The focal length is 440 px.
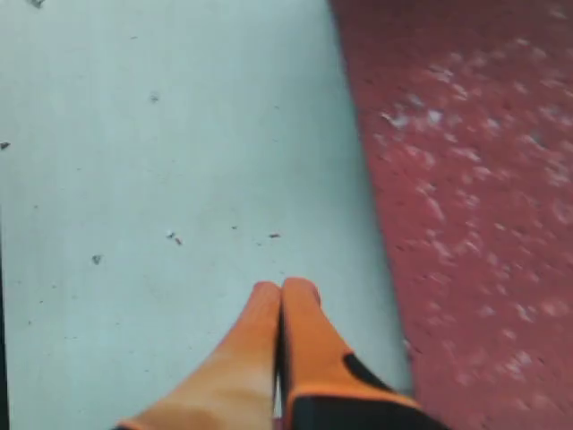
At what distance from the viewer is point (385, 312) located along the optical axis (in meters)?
0.211

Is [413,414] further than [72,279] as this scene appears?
No

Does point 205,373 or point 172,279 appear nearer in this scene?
point 205,373

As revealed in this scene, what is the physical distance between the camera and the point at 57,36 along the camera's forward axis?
271 millimetres

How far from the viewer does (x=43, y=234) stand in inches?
10.44

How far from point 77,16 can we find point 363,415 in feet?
0.928

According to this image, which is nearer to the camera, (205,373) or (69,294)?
(205,373)

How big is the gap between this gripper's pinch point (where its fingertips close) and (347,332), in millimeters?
106

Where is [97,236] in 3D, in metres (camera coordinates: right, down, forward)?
(-0.109, 0.024, 0.256)

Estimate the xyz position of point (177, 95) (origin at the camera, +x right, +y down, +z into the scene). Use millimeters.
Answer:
(-61, -56, 248)

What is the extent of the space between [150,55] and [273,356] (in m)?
0.218

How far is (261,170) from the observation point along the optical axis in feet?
0.769

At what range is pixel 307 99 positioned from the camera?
0.752 feet

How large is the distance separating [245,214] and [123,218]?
7.3 centimetres

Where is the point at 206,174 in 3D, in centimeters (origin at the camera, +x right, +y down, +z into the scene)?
(-4.4, -1.2, 24.2)

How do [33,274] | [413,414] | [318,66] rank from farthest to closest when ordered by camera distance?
1. [33,274]
2. [318,66]
3. [413,414]

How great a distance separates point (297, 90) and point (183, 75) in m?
0.067

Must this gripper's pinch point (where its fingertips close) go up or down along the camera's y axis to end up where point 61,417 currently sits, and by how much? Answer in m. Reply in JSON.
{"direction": "down", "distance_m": 0.095}

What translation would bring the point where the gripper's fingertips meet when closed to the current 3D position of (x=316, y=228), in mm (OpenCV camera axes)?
(16, -15, 105)

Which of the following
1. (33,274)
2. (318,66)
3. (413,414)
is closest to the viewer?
(413,414)

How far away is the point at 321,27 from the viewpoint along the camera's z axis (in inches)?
9.02

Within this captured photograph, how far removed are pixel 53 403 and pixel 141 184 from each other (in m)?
0.136

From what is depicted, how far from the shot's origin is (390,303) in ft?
0.692

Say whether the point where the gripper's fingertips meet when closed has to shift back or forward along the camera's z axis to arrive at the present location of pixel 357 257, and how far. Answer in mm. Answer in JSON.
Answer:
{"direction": "forward", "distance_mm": 97}

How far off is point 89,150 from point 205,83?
81 mm

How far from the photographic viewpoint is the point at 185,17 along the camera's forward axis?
24.9 centimetres

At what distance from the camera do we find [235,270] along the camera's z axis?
235 mm
